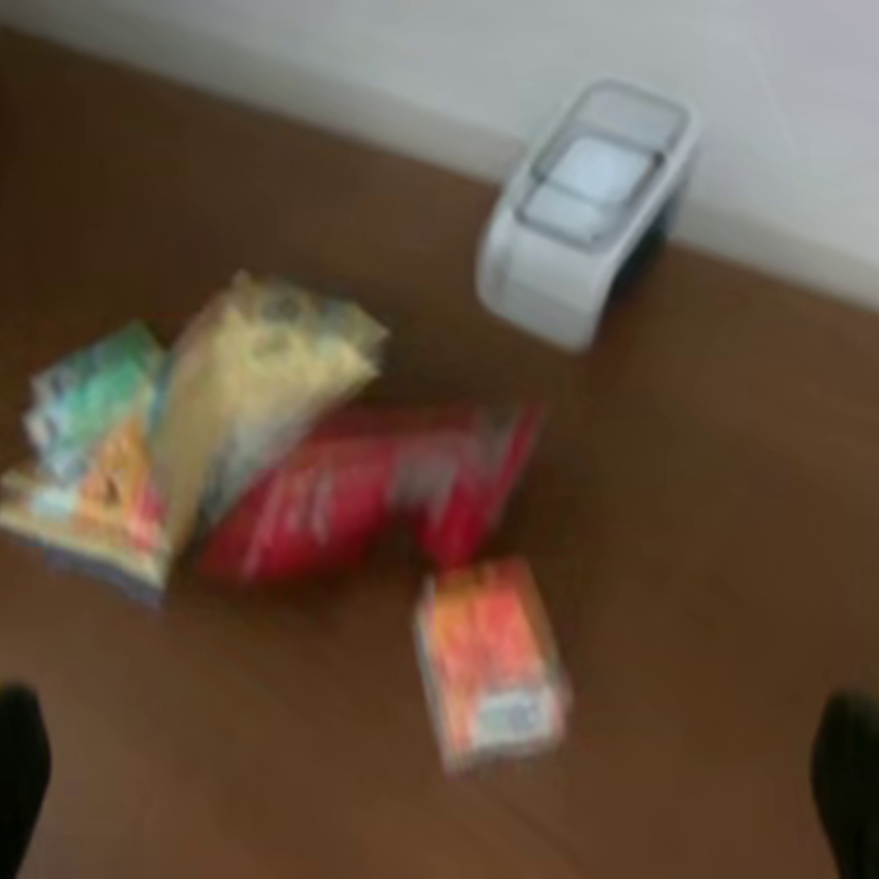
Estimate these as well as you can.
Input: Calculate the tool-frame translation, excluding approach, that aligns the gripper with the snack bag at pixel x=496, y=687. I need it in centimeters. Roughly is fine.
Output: 3 centimeters right; 17 centimeters down.
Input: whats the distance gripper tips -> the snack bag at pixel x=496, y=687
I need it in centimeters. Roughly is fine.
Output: 27 centimeters.
